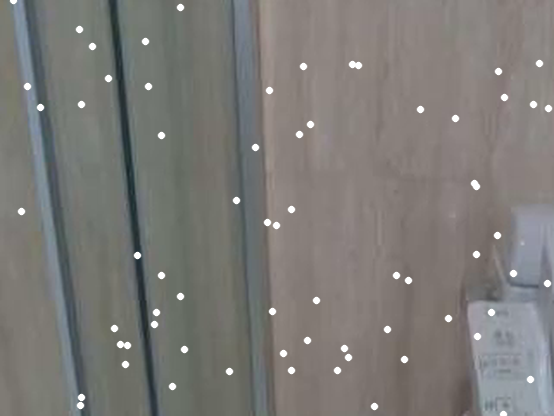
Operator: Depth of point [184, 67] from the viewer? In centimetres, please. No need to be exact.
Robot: About 68 centimetres.
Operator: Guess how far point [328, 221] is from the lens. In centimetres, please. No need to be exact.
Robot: About 85 centimetres.
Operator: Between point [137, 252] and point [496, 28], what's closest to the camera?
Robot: Point [137, 252].
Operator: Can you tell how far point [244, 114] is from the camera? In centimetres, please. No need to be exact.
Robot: About 82 centimetres.
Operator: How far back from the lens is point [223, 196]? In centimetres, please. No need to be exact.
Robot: About 79 centimetres.
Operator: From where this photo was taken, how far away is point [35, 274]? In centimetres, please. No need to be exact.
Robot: About 97 centimetres.
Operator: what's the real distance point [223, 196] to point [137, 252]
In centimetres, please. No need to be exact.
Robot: About 31 centimetres.
